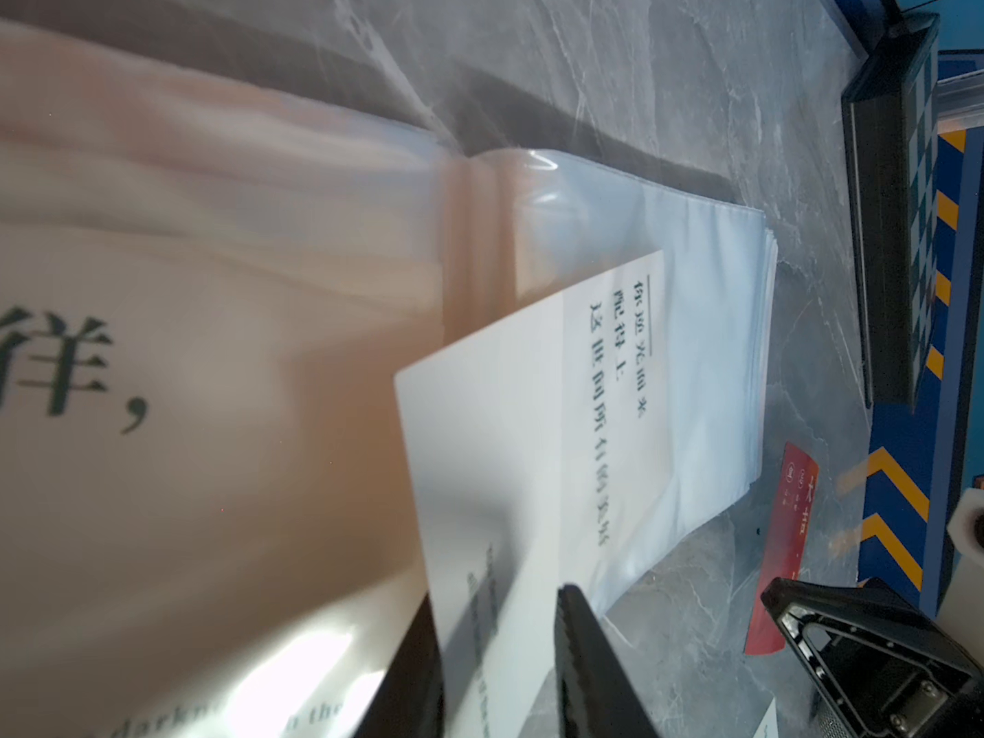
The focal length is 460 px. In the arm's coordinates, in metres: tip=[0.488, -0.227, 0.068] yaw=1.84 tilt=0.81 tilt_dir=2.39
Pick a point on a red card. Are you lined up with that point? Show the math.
Red card: pixel (790, 518)
Spot straight below the gripper: (498, 603)
Error right in the image ≈ 0.335 m
Error up in the image ≈ -0.095 m (measured parallel to the ground, though from here the point appears above the landing spot)
Image right, in the arm's axes = (cos(yaw), sin(yaw)) = (cos(1.84), sin(1.84)) = (-0.266, 0.964)
Image up, in the arm's axes = (-sin(yaw), cos(yaw)) = (-0.964, -0.266)
Move = error right · image right + error up · image up = 0.335 · (-0.266, 0.964) + (-0.095) · (-0.964, -0.266) = (0.002, 0.348) m
Target = tip + move = (0.488, -0.227) + (0.002, 0.348) = (0.490, 0.121) m
Distance to move = √(0.002² + 0.348²) = 0.348 m
Lined up (within 0.02 m)? 0.348 ≥ 0.02, so no
